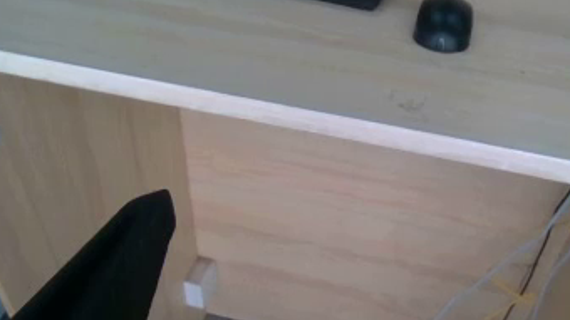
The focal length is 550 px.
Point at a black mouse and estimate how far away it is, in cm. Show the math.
Position in the image: (445, 15)
Opposite edges: (418, 17), (471, 28)
Span in the image = sqrt((471 - 418)^2 + (28 - 17)^2) = 54 px
Actual span ≈ 4.6 cm
Depth = focal length * actual span / span in the image = 550 * 4.6 / 54 = 46.9 cm
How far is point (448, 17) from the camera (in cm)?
46.5
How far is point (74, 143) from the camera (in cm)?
67.7
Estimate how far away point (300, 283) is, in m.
1.165
